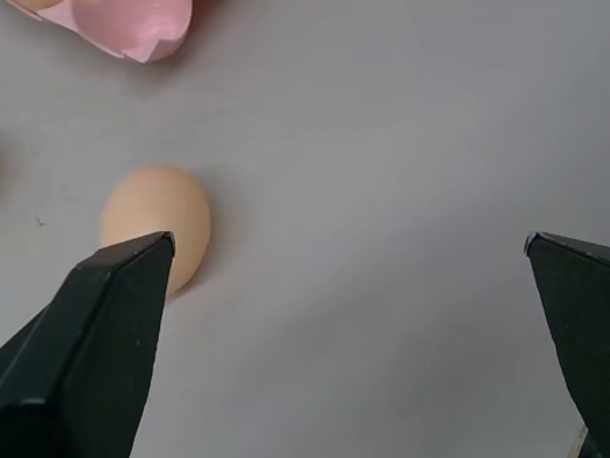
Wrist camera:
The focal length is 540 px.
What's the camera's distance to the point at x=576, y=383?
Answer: About 0.087 m
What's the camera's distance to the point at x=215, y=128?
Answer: About 0.221 m
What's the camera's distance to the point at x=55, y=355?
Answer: About 0.061 m
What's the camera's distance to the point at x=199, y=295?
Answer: About 0.196 m
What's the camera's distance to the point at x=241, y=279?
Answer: About 0.196 m
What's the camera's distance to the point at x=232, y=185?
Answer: About 0.210 m
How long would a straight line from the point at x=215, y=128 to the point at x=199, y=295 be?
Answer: About 0.070 m
